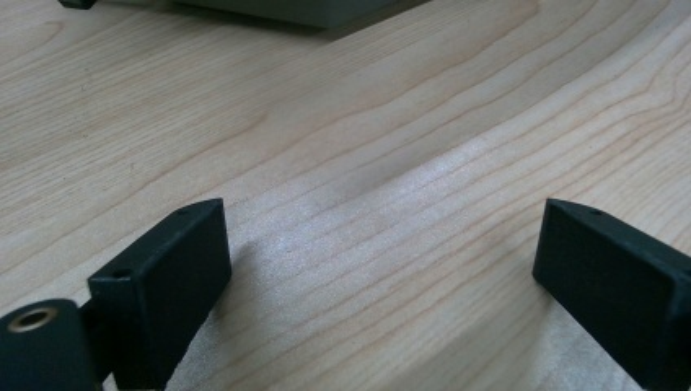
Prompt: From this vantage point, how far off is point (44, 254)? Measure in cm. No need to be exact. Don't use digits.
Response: twelve centimetres

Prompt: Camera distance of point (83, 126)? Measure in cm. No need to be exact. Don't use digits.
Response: fifteen centimetres

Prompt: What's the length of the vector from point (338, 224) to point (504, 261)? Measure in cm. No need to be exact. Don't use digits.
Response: six centimetres

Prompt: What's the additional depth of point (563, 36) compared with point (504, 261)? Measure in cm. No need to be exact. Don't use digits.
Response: five centimetres

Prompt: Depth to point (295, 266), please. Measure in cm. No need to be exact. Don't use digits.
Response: twelve centimetres

